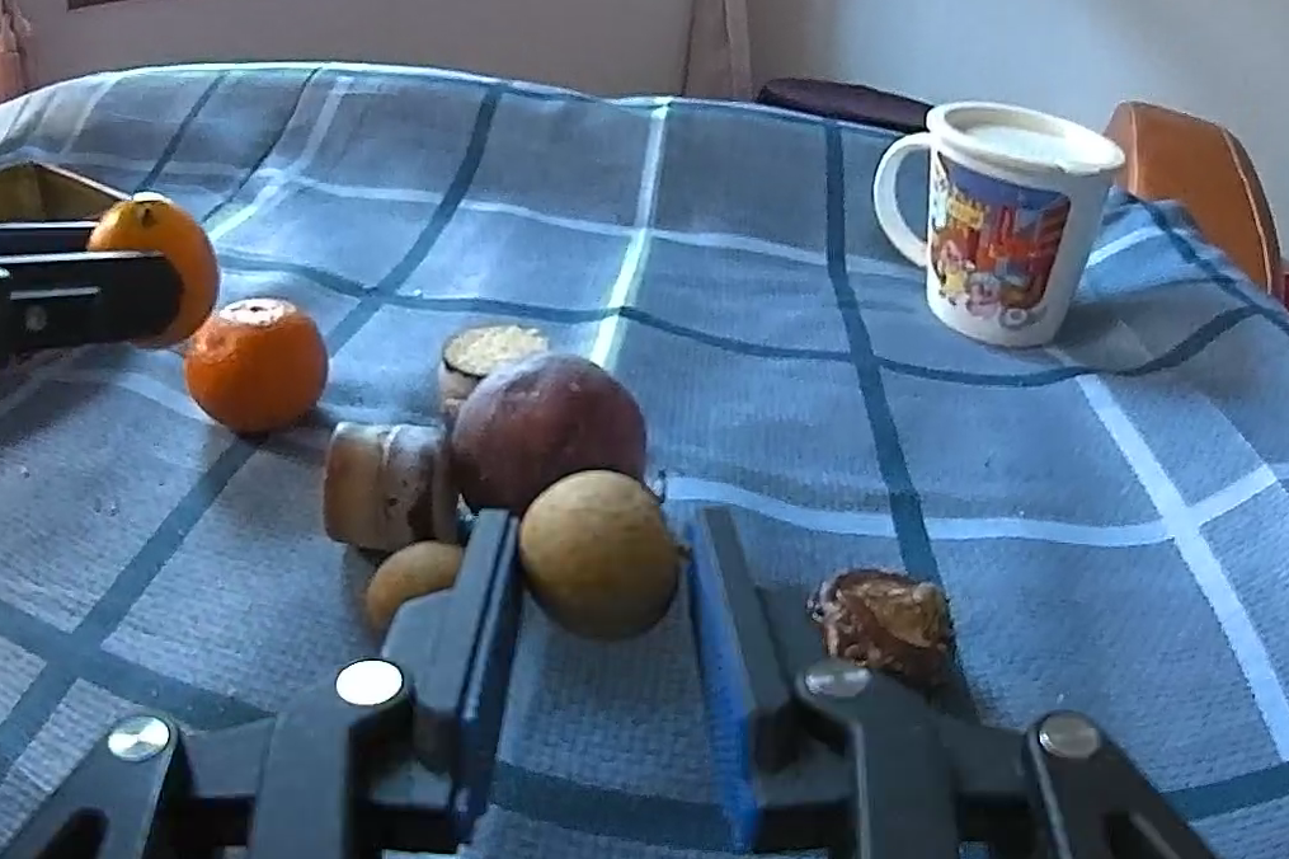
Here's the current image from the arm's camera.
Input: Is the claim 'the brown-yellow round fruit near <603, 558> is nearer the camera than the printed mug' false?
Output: No
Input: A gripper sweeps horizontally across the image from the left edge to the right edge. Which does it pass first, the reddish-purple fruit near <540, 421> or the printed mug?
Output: The reddish-purple fruit
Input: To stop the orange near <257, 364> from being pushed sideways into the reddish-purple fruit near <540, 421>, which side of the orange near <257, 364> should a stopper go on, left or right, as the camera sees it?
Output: Right
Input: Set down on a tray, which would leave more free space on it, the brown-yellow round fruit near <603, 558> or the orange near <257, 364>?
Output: The brown-yellow round fruit
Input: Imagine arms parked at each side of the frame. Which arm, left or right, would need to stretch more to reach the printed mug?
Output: Left
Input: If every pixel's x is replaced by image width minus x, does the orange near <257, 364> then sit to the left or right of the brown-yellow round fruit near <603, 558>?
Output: Right
